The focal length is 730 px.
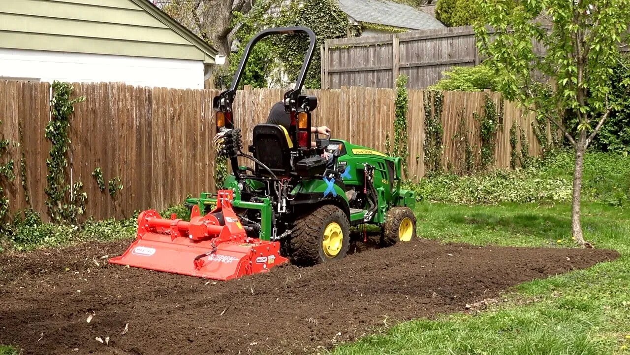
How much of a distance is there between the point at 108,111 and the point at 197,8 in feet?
56.2

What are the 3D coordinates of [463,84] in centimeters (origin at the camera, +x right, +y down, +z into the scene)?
(362, -226, 1778)

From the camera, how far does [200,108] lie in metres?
11.0

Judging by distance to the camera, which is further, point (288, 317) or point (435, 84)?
point (435, 84)

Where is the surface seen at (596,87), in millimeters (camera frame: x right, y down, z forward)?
(3598, -1147, 9305)

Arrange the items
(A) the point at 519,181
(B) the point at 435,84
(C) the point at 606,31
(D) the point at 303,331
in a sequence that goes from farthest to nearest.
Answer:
1. (B) the point at 435,84
2. (A) the point at 519,181
3. (C) the point at 606,31
4. (D) the point at 303,331

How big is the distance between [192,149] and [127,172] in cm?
116

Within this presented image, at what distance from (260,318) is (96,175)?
4952 mm

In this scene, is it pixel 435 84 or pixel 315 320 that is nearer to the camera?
pixel 315 320

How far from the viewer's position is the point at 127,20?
39.4 ft

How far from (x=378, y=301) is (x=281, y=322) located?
999mm

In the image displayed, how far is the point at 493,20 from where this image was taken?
376 inches

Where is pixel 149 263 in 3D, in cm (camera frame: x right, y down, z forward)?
(-171, 88, 754)

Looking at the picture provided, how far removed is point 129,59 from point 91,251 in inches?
179

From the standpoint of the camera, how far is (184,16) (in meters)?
25.5

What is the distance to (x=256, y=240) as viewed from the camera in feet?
23.9

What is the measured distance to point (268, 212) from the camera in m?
7.44

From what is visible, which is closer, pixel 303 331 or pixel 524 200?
pixel 303 331

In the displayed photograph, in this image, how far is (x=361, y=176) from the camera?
910cm

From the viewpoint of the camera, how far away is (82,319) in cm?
575

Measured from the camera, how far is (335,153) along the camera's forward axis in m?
8.70

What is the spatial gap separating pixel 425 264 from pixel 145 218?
306 cm

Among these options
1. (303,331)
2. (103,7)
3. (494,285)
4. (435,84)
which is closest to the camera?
(303,331)
